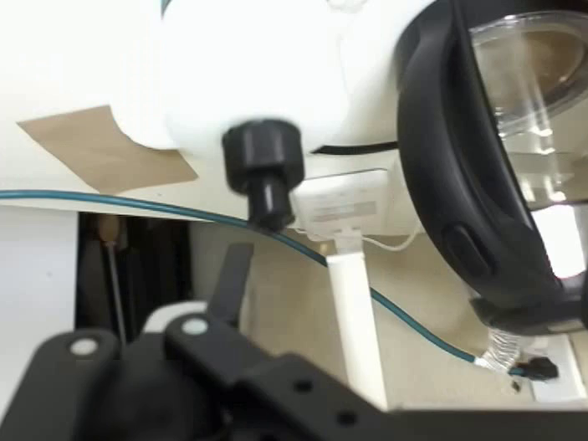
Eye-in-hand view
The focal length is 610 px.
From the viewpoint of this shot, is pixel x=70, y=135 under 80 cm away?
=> yes
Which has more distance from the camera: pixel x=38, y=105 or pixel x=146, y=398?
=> pixel x=38, y=105
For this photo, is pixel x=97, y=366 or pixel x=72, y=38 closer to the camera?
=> pixel x=97, y=366
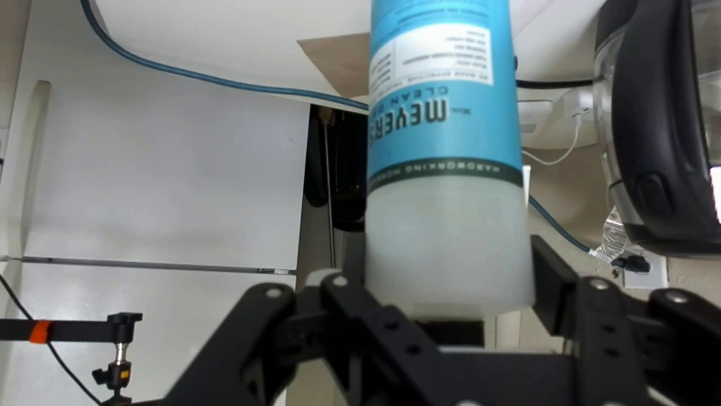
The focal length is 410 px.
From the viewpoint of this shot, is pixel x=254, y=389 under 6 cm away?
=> no
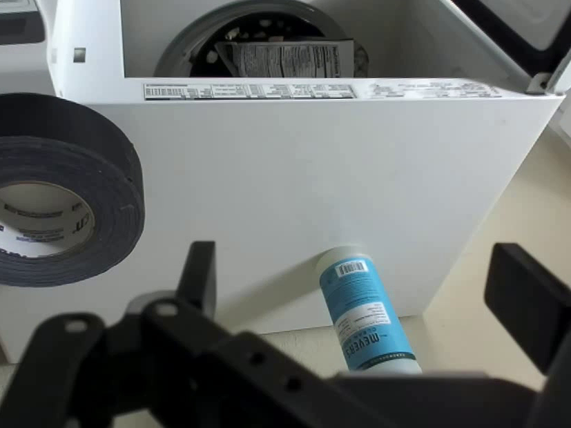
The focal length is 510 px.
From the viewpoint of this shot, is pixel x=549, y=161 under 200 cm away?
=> yes
